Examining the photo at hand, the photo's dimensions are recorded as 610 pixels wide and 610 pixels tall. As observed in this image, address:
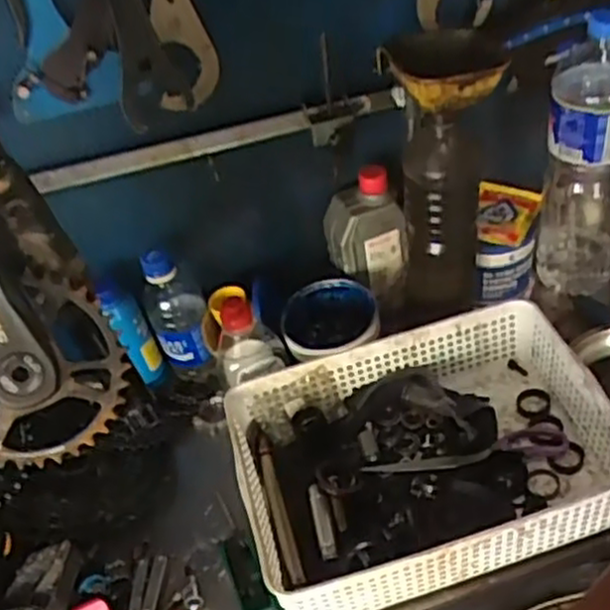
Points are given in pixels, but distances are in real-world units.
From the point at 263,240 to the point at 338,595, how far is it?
16.10 inches

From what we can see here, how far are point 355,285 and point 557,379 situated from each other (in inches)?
9.36

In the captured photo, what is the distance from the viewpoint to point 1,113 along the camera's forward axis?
67.9 cm

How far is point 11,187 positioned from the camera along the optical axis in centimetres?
43.2

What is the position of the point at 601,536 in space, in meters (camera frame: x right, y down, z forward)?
(0.257, 0.200, 0.603)

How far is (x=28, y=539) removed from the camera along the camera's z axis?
679 millimetres

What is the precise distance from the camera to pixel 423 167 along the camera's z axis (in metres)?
0.726

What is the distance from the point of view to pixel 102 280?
0.775 m

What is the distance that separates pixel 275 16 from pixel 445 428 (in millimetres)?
491

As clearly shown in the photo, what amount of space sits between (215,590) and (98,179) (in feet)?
1.300

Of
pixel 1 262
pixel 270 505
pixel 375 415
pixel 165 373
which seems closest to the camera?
pixel 1 262

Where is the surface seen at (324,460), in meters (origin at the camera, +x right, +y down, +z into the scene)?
(0.020, 0.153, 0.709)

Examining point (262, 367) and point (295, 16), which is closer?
point (262, 367)

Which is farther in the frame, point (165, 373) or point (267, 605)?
point (165, 373)

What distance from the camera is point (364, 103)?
0.753 metres

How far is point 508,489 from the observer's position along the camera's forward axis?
0.640m

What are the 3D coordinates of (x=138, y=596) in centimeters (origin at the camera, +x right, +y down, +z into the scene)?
(-15.0, 26.3, 65.0)

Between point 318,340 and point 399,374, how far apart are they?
0.402ft

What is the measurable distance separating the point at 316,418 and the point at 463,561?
224 mm

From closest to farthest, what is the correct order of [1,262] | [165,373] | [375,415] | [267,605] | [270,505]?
[1,262], [267,605], [270,505], [375,415], [165,373]

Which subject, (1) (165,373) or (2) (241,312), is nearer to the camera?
(2) (241,312)

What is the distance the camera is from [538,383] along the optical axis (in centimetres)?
76.0

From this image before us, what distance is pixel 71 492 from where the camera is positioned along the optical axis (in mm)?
722
